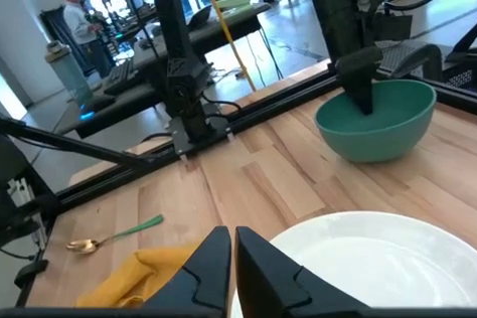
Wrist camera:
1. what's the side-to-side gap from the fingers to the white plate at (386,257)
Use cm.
It's 17.6cm right.
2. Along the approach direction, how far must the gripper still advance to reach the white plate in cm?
The white plate: 18.7cm.
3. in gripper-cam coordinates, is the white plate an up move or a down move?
Move down in the image.
